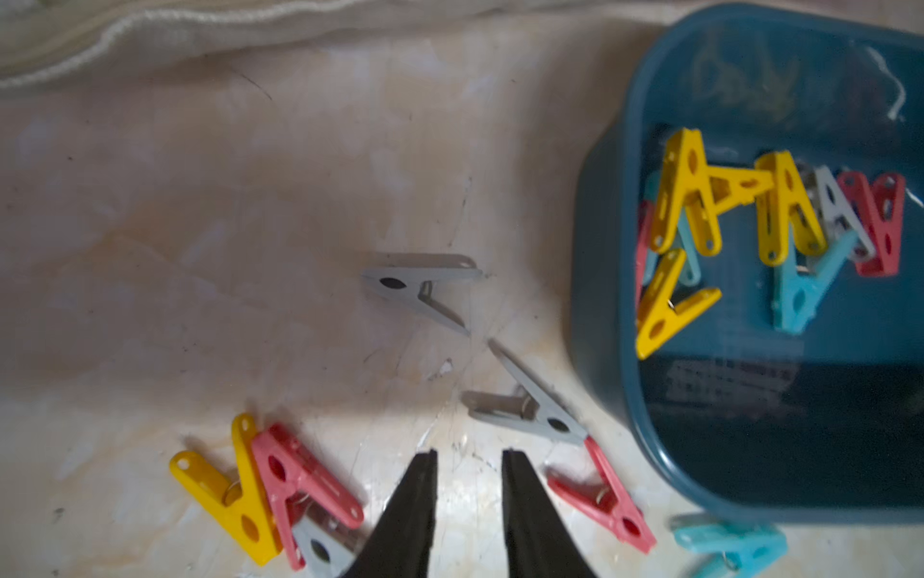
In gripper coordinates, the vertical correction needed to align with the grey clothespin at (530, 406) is 0.03 metres down.
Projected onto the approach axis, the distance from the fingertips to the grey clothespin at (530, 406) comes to 0.05 metres.
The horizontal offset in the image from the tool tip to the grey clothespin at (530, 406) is 0.03 metres to the right.
